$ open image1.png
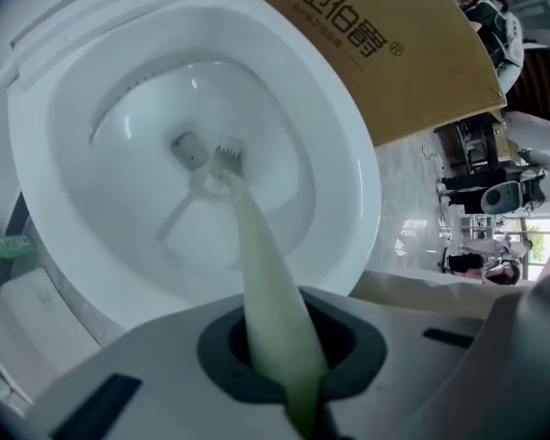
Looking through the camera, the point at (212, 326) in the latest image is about 6.2 centimetres away.
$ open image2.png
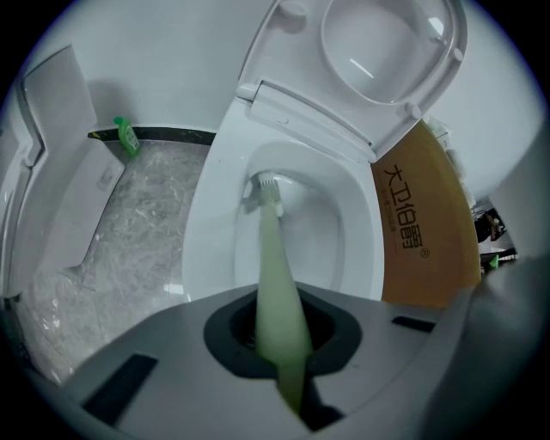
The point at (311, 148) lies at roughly 22.8 centimetres from the camera.
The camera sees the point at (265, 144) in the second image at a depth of 18.5 centimetres.
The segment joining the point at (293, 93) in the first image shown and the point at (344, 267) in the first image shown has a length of 21.5 centimetres.
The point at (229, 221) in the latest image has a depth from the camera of 13.2 centimetres.
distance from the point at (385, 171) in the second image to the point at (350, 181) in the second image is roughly 36.0 centimetres
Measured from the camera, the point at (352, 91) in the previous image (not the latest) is 32.8 centimetres away.
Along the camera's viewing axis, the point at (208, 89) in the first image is 22.5 centimetres out.
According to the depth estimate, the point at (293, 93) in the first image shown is 15.9 centimetres from the camera.
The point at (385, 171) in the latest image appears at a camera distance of 43.4 centimetres.
